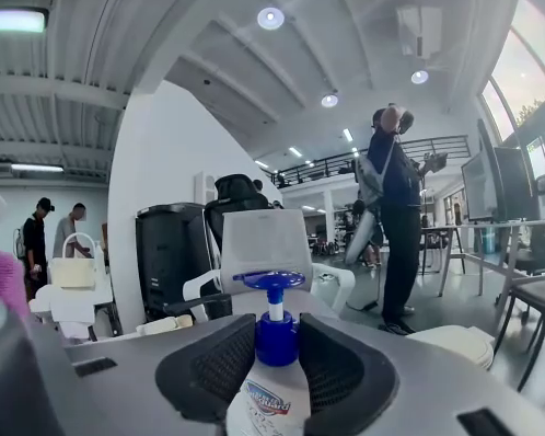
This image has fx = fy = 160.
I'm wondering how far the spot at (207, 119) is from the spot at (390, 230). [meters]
3.44 metres
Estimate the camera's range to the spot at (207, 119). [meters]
2.90 metres
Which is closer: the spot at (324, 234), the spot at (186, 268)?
The spot at (186, 268)
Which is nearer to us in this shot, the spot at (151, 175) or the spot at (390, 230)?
The spot at (390, 230)
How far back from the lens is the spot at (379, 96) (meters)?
4.32 metres
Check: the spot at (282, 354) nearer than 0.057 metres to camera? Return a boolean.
False
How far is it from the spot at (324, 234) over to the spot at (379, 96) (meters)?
5.11 metres
